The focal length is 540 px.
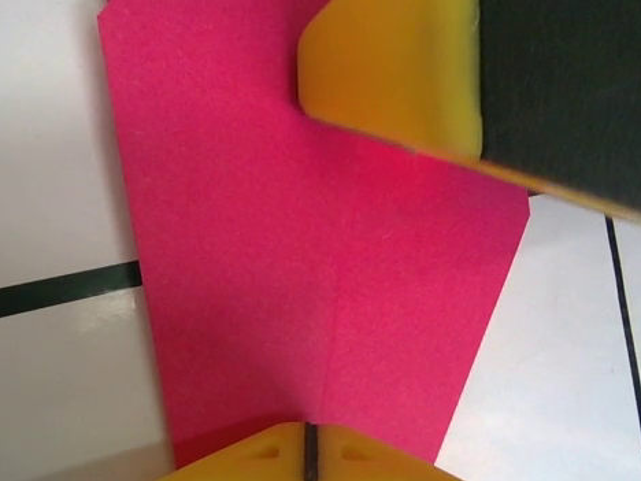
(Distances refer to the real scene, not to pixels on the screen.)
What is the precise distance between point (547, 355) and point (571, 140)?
0.08 metres

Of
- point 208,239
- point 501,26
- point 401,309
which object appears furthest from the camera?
point 401,309

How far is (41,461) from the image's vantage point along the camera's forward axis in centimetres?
7.3

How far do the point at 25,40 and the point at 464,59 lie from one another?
0.201 ft

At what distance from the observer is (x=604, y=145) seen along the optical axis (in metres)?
0.07

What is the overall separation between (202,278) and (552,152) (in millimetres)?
54

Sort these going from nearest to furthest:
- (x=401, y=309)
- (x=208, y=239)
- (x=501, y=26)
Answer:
(x=501, y=26), (x=208, y=239), (x=401, y=309)

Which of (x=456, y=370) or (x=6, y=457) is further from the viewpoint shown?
(x=456, y=370)

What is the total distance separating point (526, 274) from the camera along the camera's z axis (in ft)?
0.44

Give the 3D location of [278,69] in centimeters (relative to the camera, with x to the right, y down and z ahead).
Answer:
(-0.8, -3.1, 9.8)

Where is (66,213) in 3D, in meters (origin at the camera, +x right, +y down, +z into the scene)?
(-0.037, -0.004, 0.077)

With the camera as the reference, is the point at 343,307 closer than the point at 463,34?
No

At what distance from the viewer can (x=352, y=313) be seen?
0.10 meters

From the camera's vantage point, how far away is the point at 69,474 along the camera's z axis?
0.245 ft

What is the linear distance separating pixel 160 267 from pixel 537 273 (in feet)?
0.31

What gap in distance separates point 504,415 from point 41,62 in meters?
0.12

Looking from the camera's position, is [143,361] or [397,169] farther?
[397,169]

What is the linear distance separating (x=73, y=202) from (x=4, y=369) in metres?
0.03

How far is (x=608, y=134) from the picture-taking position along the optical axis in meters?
0.07

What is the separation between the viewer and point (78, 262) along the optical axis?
0.255 ft

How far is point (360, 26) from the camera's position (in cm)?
8.2

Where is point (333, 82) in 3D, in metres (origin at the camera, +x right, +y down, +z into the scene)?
(0.002, -0.025, 0.089)

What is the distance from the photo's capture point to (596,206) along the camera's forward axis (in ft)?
0.23
